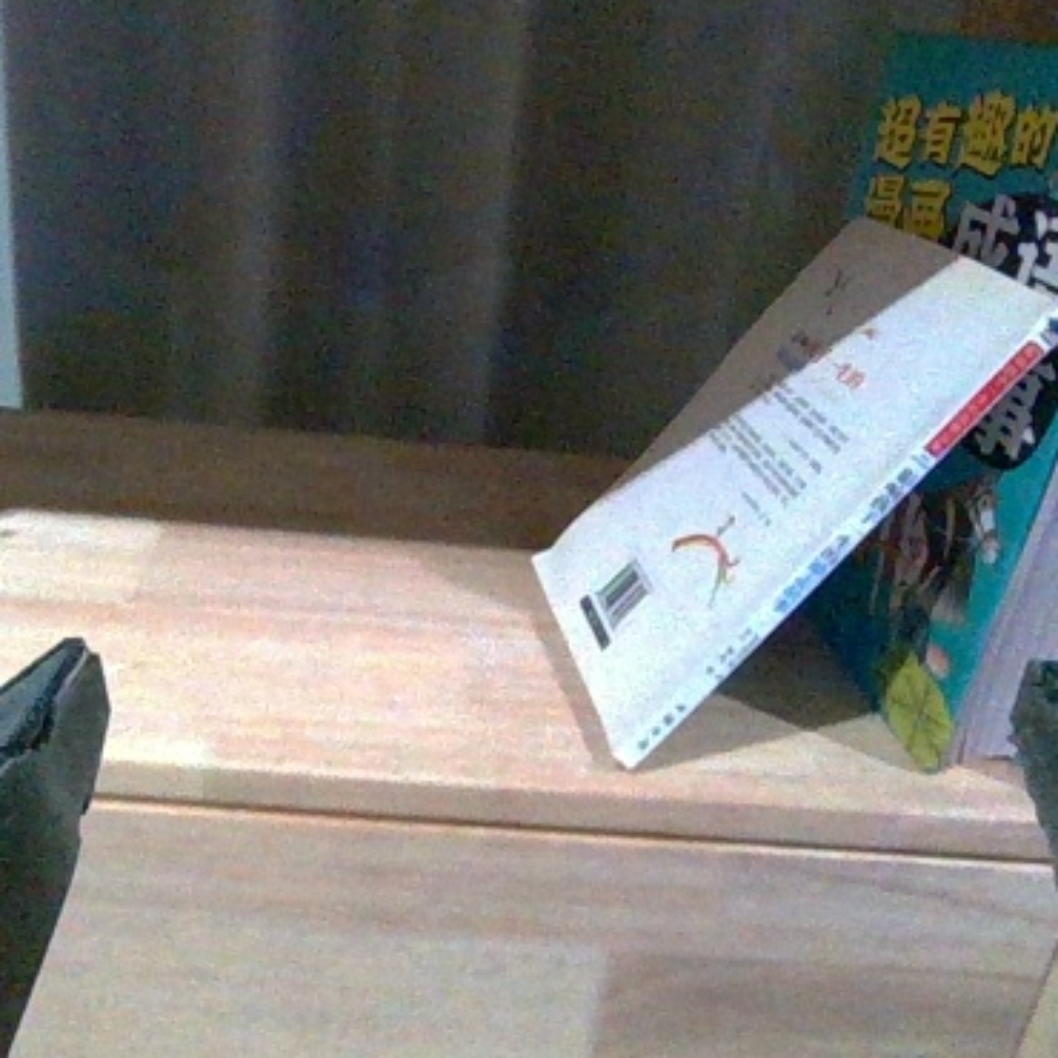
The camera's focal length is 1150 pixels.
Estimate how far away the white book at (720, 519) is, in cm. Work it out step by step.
Actual span ≈ 20.4 cm
Edge pixels: (579, 664), (973, 262)
Apparent span = √((973 − 579)² + (664 − 262)²) = 563 px
Distance from the camera = focal length × actual span / apparent span = 1150 × 20.4 / 563 = 41.7 cm
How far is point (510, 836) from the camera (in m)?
0.387
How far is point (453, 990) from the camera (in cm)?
41.2
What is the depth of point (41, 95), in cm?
64.5
